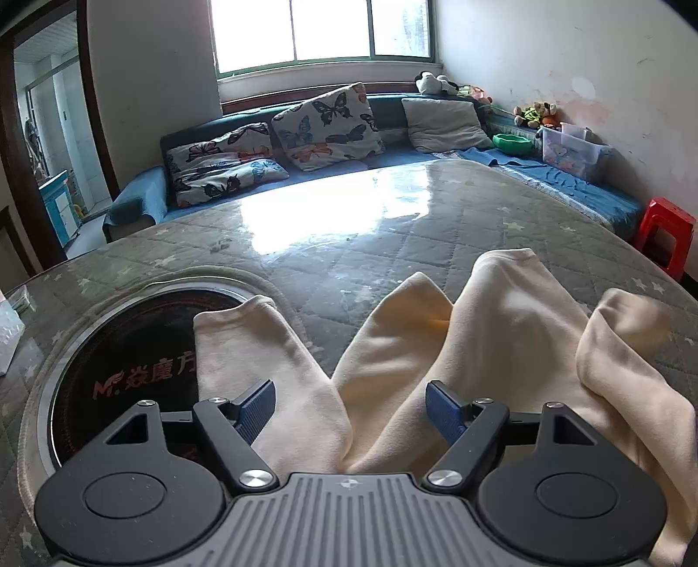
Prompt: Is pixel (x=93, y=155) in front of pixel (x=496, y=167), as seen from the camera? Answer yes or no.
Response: No

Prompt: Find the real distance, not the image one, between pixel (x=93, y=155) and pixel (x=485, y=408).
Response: Approx. 448.8 centimeters

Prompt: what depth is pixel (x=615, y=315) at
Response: Approx. 21.1 centimeters

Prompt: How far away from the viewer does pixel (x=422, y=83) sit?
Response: Approx. 196.6 centimeters

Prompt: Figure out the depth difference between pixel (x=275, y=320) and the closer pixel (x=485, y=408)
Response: Approx. 16.0 centimeters

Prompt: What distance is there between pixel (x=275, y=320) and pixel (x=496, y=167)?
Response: Approx. 176.0 centimeters

